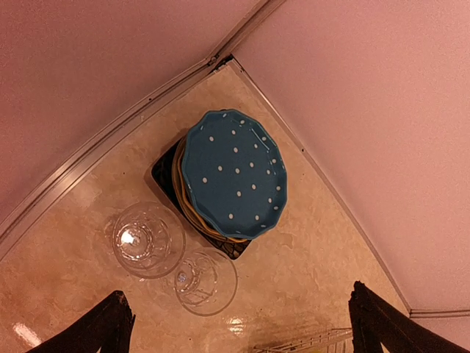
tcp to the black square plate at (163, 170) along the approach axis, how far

265 mm.

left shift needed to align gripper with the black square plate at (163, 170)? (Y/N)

Y.

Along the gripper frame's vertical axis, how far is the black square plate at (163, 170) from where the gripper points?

63 mm down.

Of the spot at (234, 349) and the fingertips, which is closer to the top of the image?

The fingertips.

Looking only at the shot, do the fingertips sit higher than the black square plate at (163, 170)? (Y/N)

N.

